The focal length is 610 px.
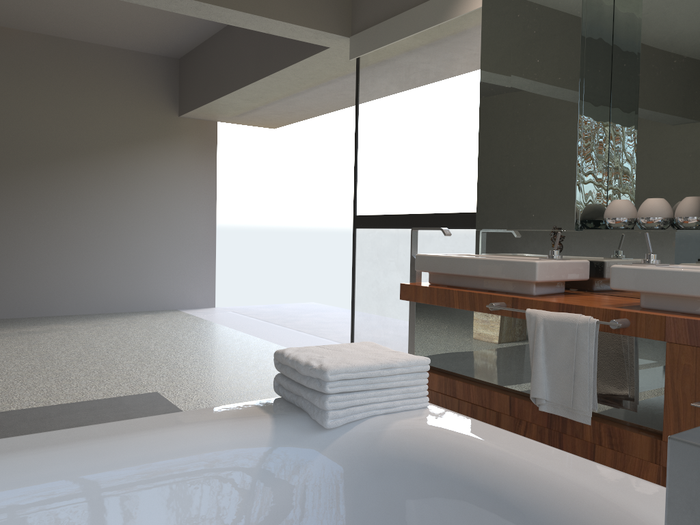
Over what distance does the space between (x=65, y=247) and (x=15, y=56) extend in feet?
6.68

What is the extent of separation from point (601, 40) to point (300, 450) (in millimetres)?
2340

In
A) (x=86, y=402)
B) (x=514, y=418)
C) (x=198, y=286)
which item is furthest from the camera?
(x=198, y=286)

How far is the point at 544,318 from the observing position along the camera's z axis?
2.20 metres

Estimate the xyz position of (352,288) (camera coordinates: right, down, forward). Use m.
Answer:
(0.02, 0.23, 4.33)

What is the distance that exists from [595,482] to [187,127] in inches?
274

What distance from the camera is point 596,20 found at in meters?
2.73

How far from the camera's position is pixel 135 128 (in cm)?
697

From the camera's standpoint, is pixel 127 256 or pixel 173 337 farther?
pixel 127 256

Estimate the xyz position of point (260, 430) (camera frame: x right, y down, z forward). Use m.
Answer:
(-0.21, 0.40, 1.41)

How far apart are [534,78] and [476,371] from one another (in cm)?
141

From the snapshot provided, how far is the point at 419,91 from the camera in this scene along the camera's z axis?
6304 mm

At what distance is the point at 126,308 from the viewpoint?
6.99m

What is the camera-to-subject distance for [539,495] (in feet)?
3.65

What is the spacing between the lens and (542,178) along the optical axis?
2.85 meters

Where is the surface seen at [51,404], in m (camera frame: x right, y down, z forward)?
(-1.61, 0.80, 3.26)

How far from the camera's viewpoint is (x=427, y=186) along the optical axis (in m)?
6.14

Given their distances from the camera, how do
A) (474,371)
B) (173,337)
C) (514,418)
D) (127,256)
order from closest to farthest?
(514,418)
(474,371)
(173,337)
(127,256)

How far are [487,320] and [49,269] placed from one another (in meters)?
5.48

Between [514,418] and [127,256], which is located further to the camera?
[127,256]

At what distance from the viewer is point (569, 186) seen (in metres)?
2.73

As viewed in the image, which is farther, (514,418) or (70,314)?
(70,314)

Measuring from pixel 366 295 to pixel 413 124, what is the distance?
1949mm
